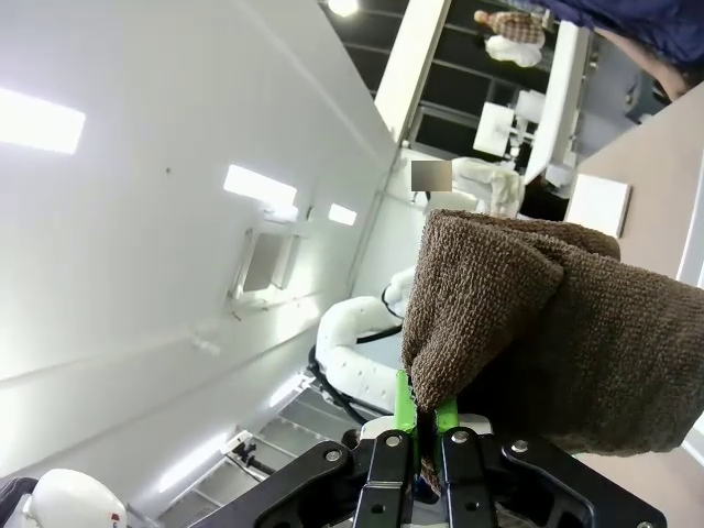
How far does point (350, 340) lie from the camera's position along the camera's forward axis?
3.612 feet

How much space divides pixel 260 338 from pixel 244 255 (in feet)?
3.311

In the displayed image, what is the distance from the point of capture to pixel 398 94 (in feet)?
17.854

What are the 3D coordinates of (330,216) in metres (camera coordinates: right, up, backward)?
(-0.169, 0.656, -4.379)

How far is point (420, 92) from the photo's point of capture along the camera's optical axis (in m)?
5.649

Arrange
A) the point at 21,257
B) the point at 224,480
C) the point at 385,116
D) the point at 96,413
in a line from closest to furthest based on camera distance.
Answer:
the point at 21,257 < the point at 96,413 < the point at 224,480 < the point at 385,116

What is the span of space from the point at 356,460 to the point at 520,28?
5313 mm

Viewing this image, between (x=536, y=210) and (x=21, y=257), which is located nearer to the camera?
(x=21, y=257)

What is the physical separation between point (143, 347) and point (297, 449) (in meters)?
2.425

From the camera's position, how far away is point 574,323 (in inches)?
4.61

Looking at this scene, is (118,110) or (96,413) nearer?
(118,110)

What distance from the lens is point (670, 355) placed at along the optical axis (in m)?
0.101

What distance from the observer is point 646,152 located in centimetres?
55.3

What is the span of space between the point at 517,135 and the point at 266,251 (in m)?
3.308

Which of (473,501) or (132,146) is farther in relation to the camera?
(132,146)

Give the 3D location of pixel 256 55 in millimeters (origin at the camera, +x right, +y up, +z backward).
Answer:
(-573, 1417, -2279)

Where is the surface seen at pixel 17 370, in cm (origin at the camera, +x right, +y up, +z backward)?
(-146.1, -41.9, -132.0)

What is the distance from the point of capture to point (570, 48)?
159.6cm

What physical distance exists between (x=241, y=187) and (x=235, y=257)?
0.538 metres

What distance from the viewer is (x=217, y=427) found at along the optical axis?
3338mm

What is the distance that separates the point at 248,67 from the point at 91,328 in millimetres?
1793

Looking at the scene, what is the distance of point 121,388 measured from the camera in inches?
80.70

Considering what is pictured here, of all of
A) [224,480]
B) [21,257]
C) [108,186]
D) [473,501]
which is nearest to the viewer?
[473,501]
